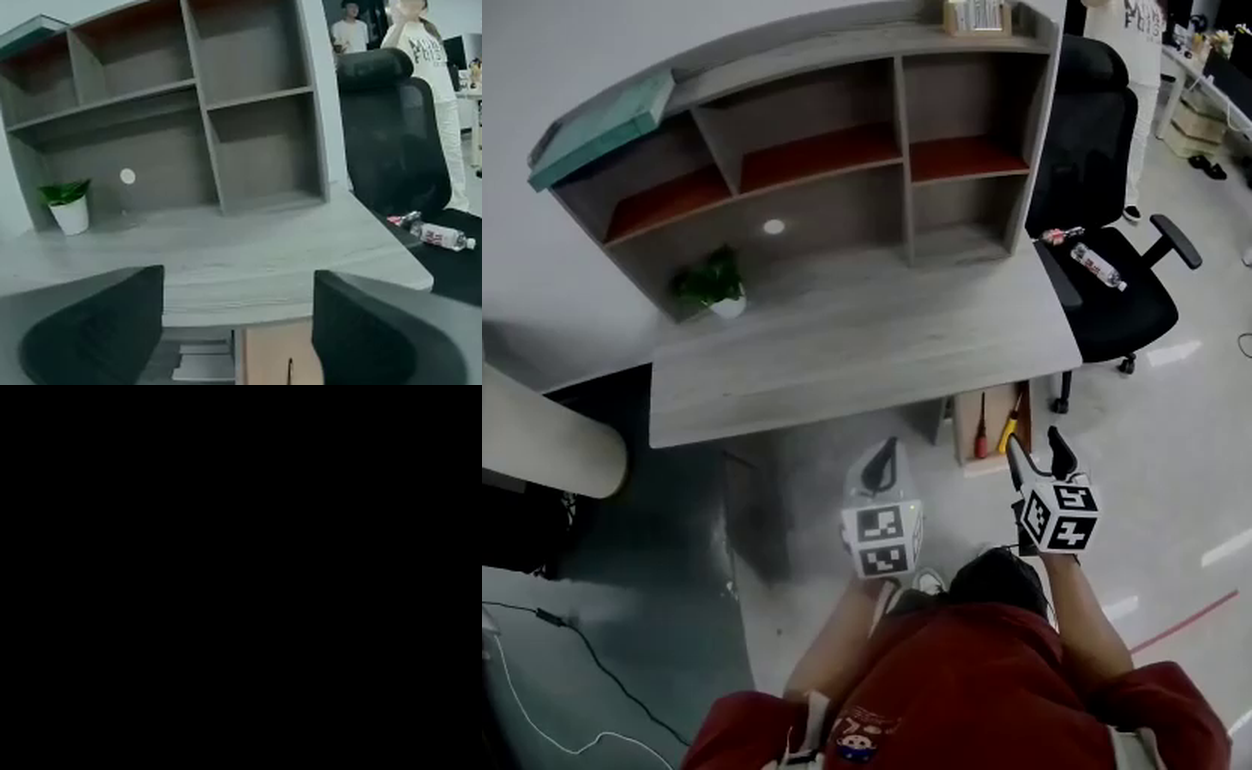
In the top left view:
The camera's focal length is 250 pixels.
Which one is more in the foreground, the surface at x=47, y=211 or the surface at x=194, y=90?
surface at x=194, y=90

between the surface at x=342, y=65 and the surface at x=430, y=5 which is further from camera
surface at x=430, y=5

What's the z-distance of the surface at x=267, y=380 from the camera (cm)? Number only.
38.9

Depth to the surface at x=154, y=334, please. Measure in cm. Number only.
9.4

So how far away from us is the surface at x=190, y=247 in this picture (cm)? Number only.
52.8

